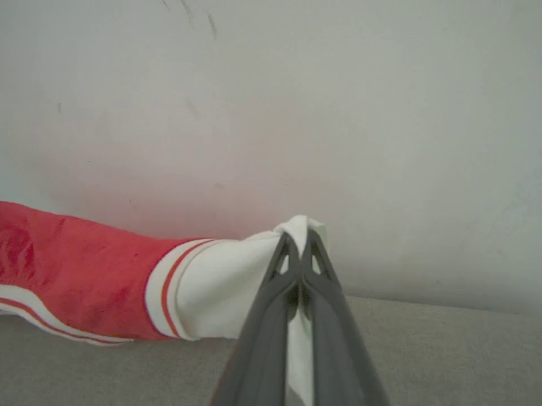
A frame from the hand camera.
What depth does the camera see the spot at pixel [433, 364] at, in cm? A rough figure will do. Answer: 21 cm.
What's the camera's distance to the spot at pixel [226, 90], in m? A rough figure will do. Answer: 0.23 m.
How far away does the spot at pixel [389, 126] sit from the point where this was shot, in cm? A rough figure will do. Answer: 21 cm.
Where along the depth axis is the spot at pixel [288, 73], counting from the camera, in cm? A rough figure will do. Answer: 21 cm.
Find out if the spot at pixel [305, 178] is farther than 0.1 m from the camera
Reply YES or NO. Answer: YES.
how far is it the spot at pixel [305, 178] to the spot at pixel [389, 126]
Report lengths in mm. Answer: 92 mm.
